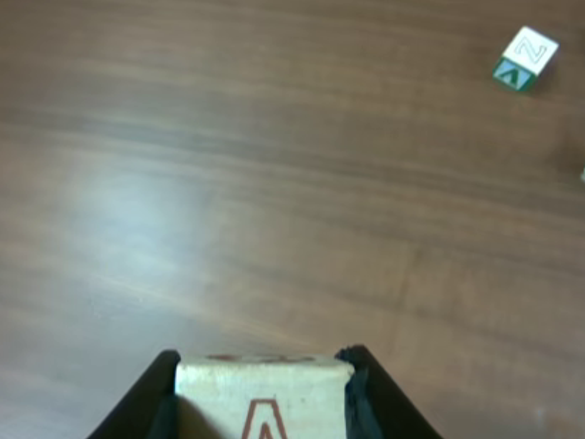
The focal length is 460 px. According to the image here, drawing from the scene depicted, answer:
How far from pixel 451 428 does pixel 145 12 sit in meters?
0.427

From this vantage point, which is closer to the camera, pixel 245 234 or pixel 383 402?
pixel 383 402

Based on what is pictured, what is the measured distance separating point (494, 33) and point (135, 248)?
1.134 ft

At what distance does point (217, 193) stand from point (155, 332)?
11.9cm

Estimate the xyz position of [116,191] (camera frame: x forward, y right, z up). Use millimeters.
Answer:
(377, -148, 23)

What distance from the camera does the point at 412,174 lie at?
14.50 inches

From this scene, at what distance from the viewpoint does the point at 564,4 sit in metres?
0.394

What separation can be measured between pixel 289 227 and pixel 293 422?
0.925 feet

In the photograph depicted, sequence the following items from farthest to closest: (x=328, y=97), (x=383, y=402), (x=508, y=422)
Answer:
(x=328, y=97)
(x=508, y=422)
(x=383, y=402)

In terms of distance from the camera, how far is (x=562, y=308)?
1.117 feet

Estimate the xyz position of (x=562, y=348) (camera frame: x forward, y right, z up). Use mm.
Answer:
(334, 189, -90)

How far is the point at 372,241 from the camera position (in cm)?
35.8

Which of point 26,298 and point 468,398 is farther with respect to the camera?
point 26,298

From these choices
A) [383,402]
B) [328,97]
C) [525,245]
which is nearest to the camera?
[383,402]

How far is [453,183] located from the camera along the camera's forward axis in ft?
1.197

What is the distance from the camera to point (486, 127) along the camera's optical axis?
14.71 inches

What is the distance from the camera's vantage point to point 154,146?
386mm

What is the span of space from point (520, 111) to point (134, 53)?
0.332 m

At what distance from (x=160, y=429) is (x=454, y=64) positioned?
1.267ft

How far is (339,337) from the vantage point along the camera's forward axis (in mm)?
343

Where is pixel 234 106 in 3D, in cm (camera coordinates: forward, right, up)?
(39.1, -5.0, 9.7)

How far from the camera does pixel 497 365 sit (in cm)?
33.4

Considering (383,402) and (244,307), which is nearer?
(383,402)
